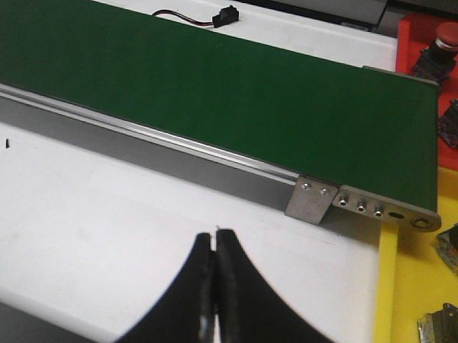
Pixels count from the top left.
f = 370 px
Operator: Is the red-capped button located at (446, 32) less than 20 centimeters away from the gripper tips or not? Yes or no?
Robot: No
